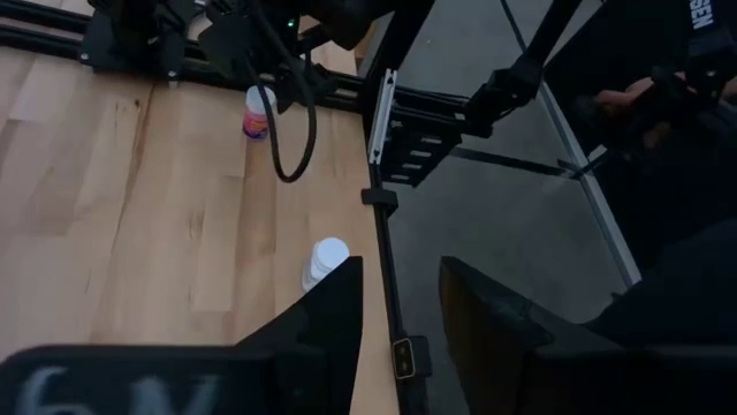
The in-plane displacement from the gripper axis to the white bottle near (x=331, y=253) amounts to 0.057 m left and 0.137 m down.
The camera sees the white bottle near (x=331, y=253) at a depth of 0.429 m.
